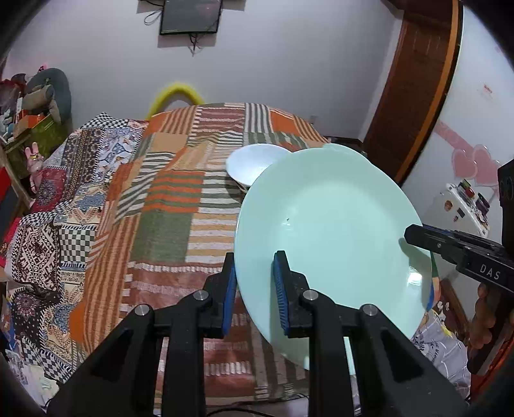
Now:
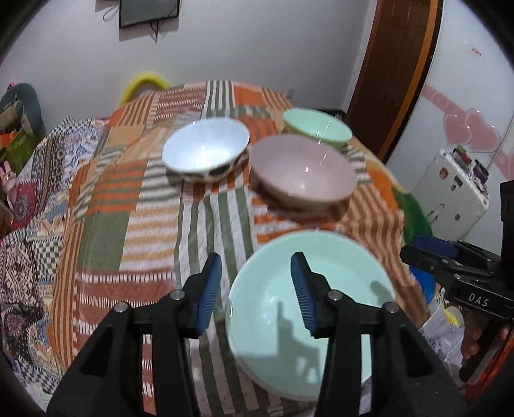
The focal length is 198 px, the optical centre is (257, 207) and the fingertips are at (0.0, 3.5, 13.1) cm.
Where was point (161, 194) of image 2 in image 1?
[222, 202]
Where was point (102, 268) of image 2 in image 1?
[166, 260]
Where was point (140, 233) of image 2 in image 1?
[205, 233]
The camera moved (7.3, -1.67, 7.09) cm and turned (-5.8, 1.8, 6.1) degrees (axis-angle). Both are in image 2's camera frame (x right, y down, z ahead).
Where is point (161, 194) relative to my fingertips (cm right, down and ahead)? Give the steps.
In image 1: (222, 202)
Lens distortion: too large to triangulate
Depth: about 28.4 cm
Right of the camera: about -15.1 cm
Down from the camera: about -2.1 cm
From the fingertips = (right, down, depth) - fingertips = (-15.1, -2.1, 28.4) - (0.0, 3.5, 13.1) = (-15.1, -5.6, 15.3) cm
Between the fingers? no
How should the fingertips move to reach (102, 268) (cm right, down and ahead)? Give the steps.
In image 1: (166, 260)
Lens distortion: too large to triangulate
Depth: about 19.7 cm
Right of the camera: about -21.1 cm
Down from the camera: about 8.4 cm
From the fingertips = (right, down, depth) - fingertips = (-21.1, 8.4, 19.7) - (0.0, 3.5, 13.1) = (-21.1, 4.9, 6.6) cm
Between the fingers? no
